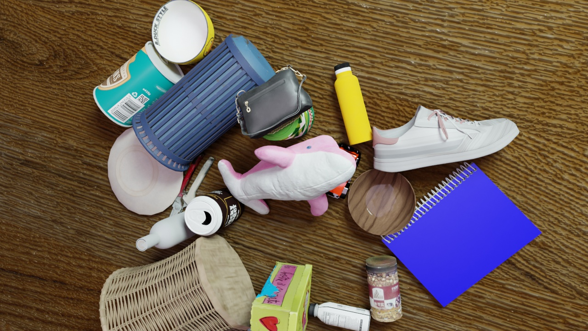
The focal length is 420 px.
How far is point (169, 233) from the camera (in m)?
0.755
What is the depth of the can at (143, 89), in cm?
82.5
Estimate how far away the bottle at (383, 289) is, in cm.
76.5
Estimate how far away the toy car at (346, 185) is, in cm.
76.9
